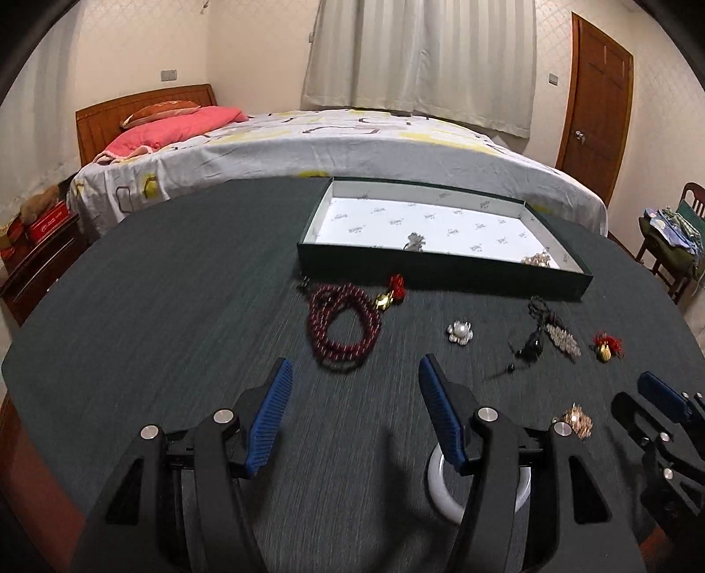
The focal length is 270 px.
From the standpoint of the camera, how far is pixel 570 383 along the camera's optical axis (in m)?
0.160

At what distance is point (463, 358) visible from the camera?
0.185 m

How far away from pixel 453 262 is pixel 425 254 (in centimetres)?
2.7

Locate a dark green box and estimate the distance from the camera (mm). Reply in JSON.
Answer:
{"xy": [440, 264], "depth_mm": 228}

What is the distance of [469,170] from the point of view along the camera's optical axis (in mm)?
531

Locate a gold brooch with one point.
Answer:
(535, 260)

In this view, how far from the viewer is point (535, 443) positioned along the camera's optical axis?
0.061 meters

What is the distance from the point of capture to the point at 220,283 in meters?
0.241

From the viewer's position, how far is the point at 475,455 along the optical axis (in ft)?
0.199

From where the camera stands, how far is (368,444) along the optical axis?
0.450ft

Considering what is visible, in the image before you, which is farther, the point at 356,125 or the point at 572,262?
the point at 356,125

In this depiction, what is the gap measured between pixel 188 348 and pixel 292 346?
0.281 ft

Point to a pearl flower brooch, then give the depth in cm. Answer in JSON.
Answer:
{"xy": [459, 331], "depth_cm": 19.7}

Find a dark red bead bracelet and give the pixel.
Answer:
(341, 324)

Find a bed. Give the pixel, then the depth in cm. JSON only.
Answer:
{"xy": [352, 146], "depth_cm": 54.9}

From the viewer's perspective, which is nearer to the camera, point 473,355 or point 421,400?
point 421,400

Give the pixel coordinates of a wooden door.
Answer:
[594,105]

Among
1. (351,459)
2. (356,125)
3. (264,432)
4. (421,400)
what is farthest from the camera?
(356,125)

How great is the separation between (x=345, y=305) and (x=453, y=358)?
0.314 ft

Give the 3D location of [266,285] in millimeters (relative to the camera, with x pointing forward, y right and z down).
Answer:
(241, -83, -9)

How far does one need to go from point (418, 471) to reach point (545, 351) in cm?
15.2

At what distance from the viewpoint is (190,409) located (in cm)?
14.2

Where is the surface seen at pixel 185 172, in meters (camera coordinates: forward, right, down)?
(0.596, -0.483, -0.348)
